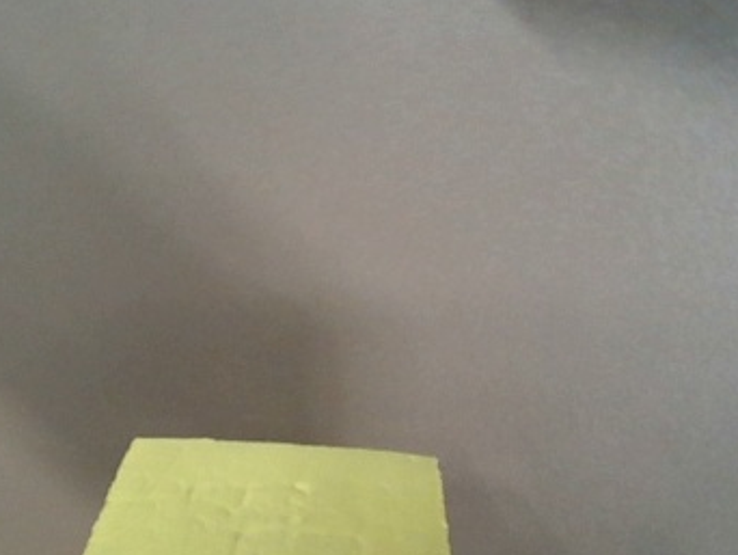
depth of point [670, 225]
[cm] A rough figure will do.
Answer: ~20 centimetres
How far is point [536, 439] from where the picture was taken? [cm] A rough figure will do.
Answer: ~21 centimetres
What is the distance between point [80, 497] and point [695, 424], measured point to point? [cm] A rough figure will do.
Answer: ~17 centimetres
distance camera point [247, 435]
[cm] A rough figure will do.
Answer: ~22 centimetres
For this image, is point [480, 495] less than 40 centimetres away from the camera? Yes or no?
Answer: yes
From the camera, how far is point [695, 424]? [cm] A rough figure will do.
Answer: ~21 centimetres
Please tell me the depth of point [184, 277] as seen from the camera. [cm] A rough figure will do.
Answer: ~21 centimetres
What is the depth value of point [80, 497]? [cm] A rough figure will do.
Answer: ~24 centimetres
